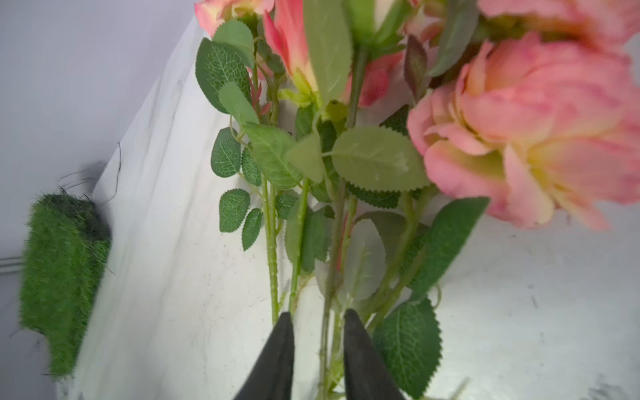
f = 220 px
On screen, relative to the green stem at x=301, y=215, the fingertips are lower.
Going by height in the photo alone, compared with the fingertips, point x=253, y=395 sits lower.
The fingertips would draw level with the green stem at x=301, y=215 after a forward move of 3in.
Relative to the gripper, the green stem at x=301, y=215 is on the left.
